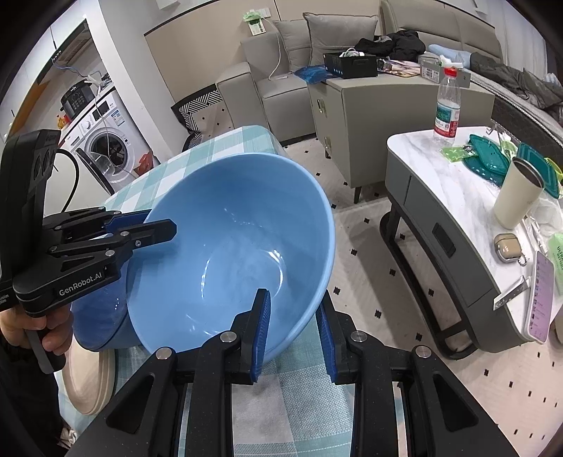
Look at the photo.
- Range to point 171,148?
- 48.8 in
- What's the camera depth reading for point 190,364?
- 2.6 in
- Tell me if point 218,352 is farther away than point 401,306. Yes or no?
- No
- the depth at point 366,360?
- 2.4 in
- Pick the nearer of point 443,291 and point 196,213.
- Point 196,213
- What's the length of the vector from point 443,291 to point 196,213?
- 27.7 in
